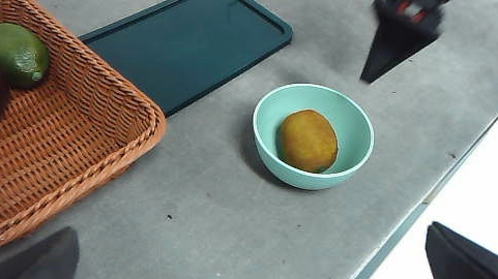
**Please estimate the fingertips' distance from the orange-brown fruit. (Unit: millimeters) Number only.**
347

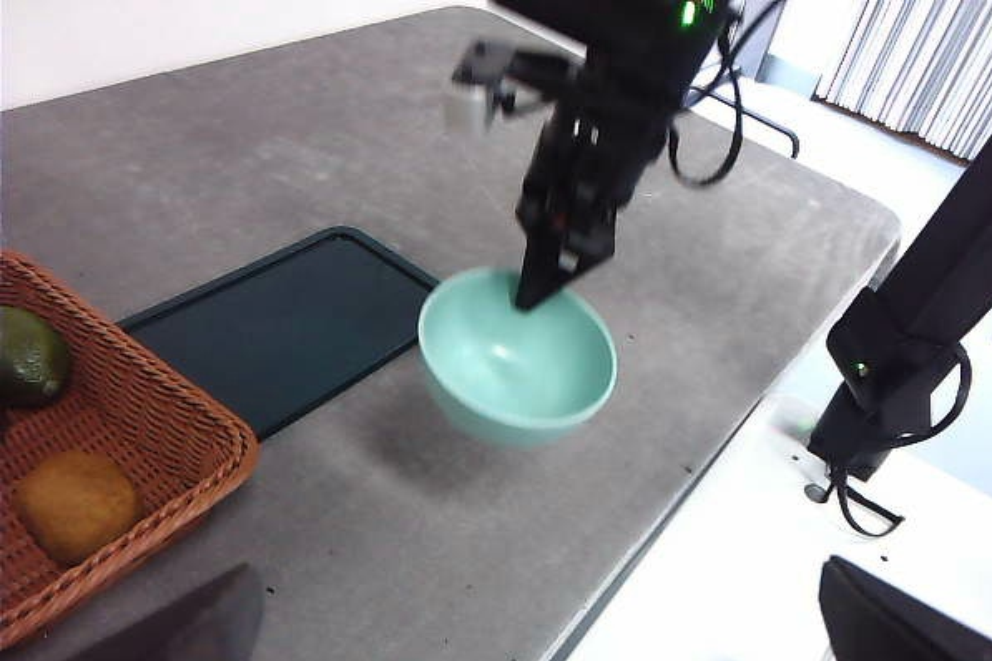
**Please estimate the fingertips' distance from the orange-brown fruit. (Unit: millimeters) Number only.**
395

